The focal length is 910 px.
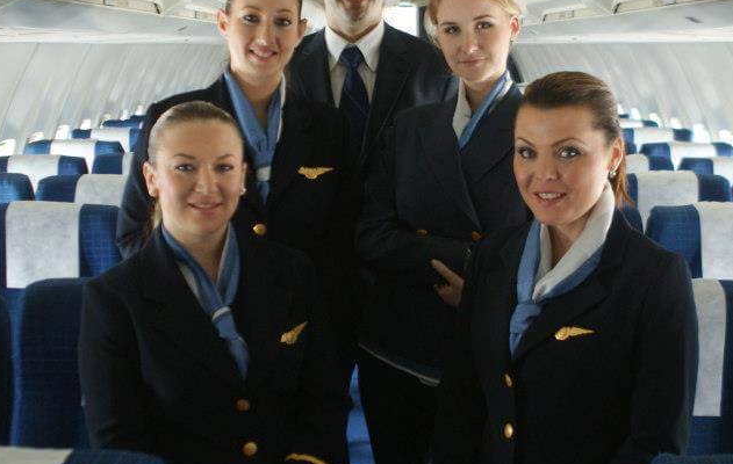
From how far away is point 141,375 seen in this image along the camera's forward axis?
202 cm

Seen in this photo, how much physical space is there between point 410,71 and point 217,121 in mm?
776

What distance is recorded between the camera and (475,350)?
6.71ft

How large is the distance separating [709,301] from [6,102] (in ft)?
33.9

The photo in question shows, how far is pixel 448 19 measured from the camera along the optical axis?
2319 mm

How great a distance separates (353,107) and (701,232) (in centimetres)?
174

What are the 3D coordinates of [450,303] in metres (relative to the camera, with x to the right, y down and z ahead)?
(0.22, 0.19, 2.41)

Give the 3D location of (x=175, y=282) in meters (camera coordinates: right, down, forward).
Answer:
(-0.43, 0.11, 2.04)

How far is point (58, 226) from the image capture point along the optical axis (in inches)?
147

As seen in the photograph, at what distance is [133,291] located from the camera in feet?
6.62

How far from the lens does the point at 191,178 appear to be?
2093 mm

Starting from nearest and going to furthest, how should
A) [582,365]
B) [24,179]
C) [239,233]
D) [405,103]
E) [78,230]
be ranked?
[582,365], [239,233], [405,103], [78,230], [24,179]

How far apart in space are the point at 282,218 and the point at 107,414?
742 mm

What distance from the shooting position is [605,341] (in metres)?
1.84

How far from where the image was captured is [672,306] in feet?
5.90

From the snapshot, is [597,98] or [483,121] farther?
[483,121]

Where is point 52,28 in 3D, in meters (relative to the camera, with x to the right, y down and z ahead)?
(-2.22, -1.44, 6.45)

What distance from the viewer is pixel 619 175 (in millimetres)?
2057

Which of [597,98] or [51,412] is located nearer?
[597,98]

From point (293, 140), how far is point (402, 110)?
0.32m

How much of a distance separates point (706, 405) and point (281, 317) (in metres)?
1.11

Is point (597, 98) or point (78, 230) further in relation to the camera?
point (78, 230)

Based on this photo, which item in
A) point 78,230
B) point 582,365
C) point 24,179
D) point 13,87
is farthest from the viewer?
point 13,87
